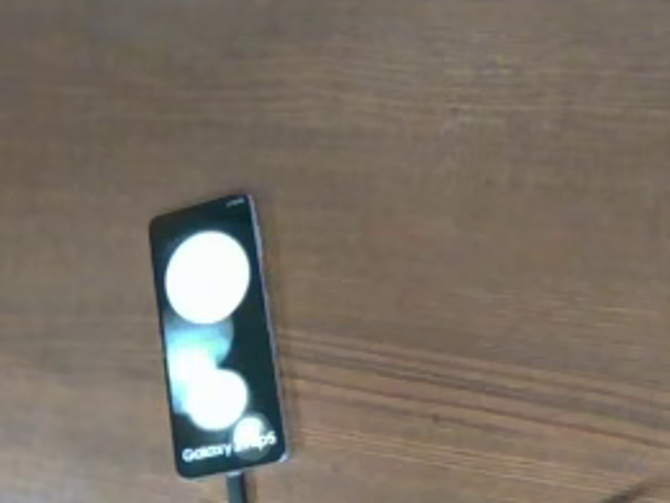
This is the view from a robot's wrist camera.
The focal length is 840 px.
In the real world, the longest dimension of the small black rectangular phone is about 162 mm.
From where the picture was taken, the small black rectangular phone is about 482 mm away.
